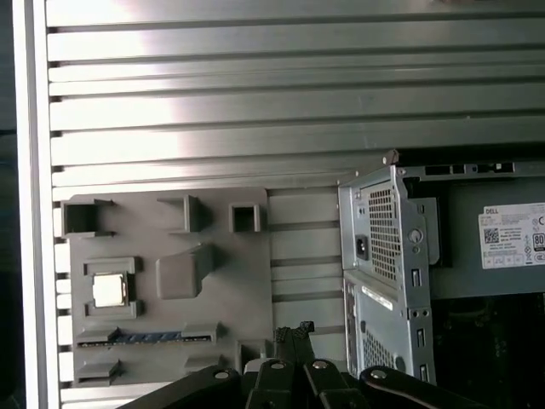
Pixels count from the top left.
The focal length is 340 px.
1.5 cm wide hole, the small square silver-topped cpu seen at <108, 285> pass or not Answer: no
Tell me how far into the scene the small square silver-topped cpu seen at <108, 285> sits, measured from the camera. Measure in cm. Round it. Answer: The depth is 35 cm.
